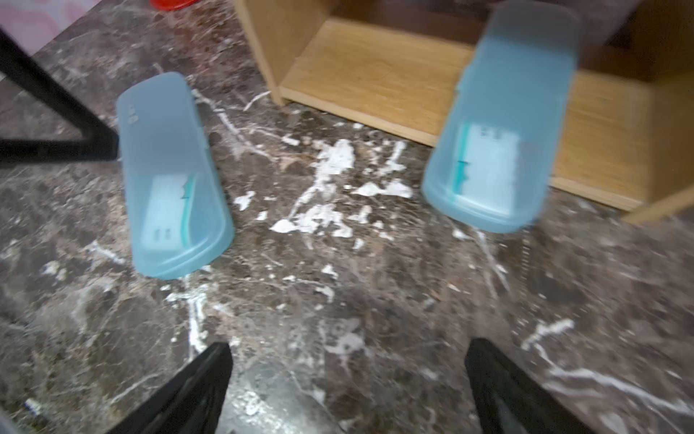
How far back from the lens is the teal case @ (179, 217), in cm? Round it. Roughly 20 cm
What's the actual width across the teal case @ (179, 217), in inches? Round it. Roughly 3 in
